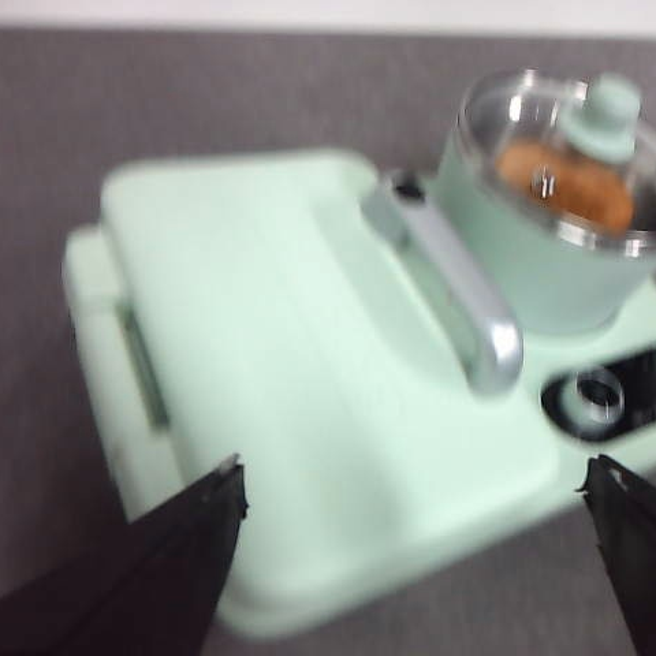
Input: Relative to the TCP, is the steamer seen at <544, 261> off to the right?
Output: yes
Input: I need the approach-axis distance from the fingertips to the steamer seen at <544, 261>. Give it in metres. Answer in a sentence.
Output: To be level with the steamer seen at <544, 261>, the gripper must still advance 0.226 m.
